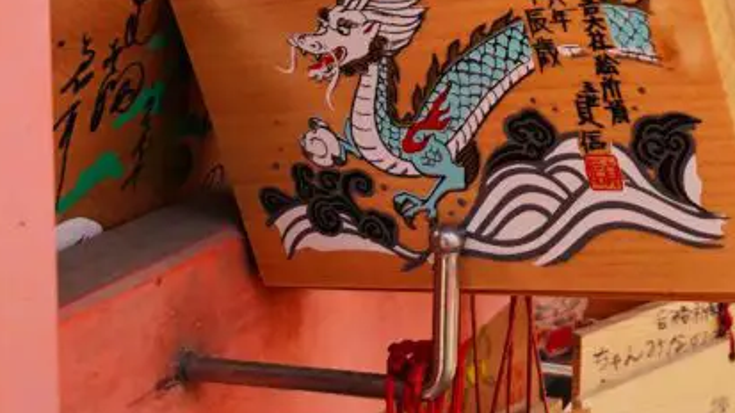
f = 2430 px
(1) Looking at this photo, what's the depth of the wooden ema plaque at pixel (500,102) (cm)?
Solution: About 57.0 centimetres.
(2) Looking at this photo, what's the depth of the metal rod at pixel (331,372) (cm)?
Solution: About 58.1 centimetres.
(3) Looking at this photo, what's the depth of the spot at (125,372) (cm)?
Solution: About 56.2 centimetres.
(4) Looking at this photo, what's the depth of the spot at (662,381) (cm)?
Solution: About 80.8 centimetres.
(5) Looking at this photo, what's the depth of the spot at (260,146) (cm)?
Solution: About 58.9 centimetres.
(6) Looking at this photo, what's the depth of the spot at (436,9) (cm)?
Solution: About 56.3 centimetres.
